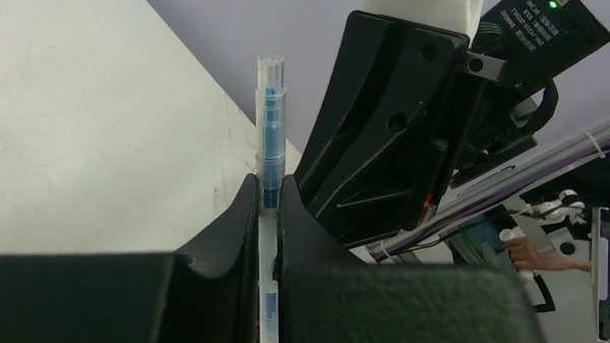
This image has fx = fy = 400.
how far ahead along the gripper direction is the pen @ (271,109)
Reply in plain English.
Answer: Ignoring sideways offset, the pen @ (271,109) is ahead of the fingertips along the approach axis by 0.9 cm.
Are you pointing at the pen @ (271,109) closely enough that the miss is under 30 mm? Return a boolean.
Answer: false
